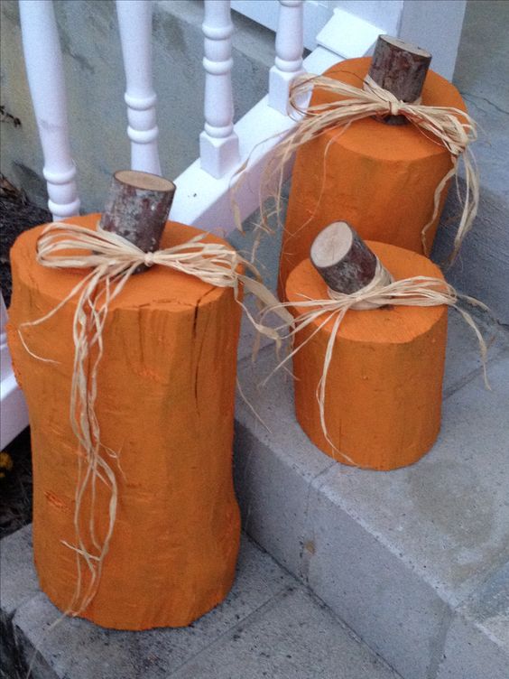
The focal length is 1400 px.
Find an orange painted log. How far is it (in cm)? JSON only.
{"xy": [146, 432], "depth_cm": 136.8}
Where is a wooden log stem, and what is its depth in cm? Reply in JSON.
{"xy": [399, 71], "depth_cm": 149.8}
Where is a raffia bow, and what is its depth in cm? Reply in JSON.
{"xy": [88, 336], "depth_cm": 129.3}
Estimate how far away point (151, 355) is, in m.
1.31
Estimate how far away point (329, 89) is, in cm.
153.7
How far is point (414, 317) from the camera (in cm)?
141.2
